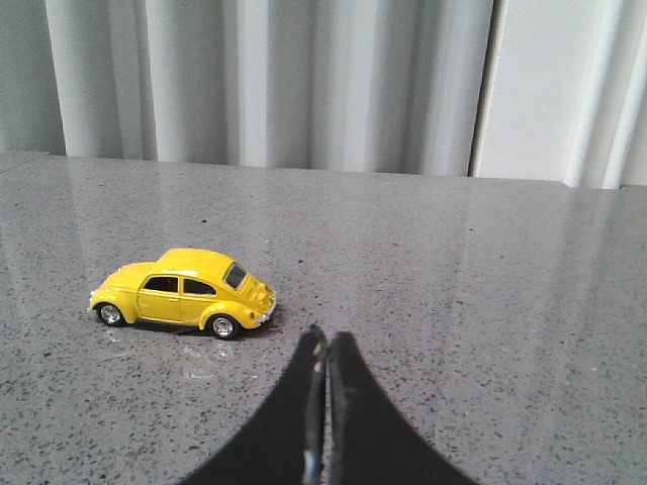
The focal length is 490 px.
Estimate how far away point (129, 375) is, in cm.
25.7
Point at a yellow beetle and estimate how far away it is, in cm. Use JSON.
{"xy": [198, 288], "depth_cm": 28.5}
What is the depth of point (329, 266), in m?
0.385
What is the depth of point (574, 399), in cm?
25.4
